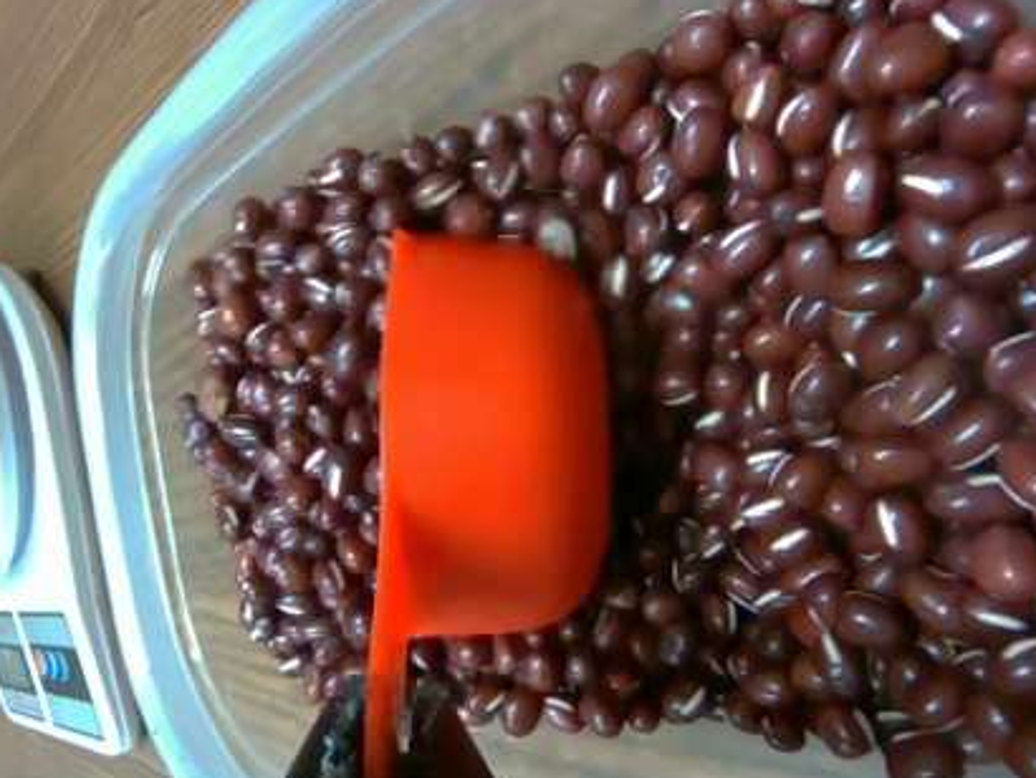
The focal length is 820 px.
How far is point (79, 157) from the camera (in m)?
0.326
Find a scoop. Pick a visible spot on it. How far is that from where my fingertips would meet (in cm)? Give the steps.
Where the fingertips would meet: pixel (407, 739), depth ≈ 9.5 cm
Scoop: pixel (493, 508), depth ≈ 9.5 cm
Ahead = object depth - fingertip depth = 9.5 - 9.5 = 0.0 cm
Right of the fingertips ≈ 1.0 cm
Down from the fingertips ≈ -2.7 cm
Distance = √(ahead² + right² + down²) = √(0.0² + 1.0² + (-2.7)²) = 2.9 cm
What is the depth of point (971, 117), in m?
0.078
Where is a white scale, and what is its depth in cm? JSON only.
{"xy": [31, 564], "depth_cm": 34.8}
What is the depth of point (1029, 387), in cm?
7.6
